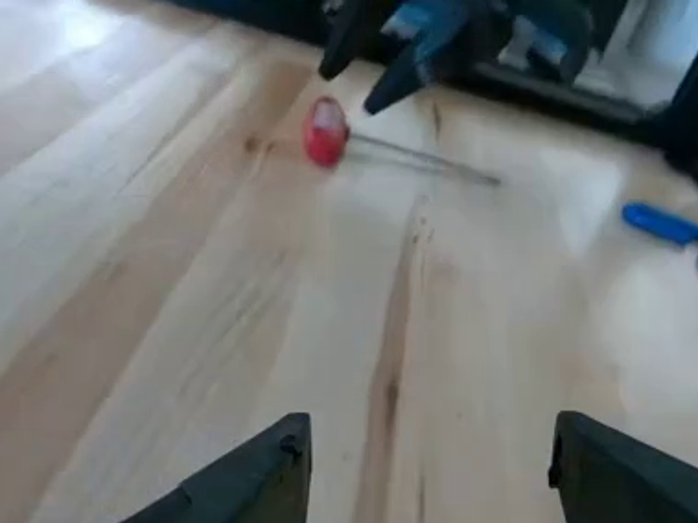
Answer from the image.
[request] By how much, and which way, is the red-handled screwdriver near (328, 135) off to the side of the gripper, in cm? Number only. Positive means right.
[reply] -4.3
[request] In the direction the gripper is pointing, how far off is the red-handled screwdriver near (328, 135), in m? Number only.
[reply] 0.254
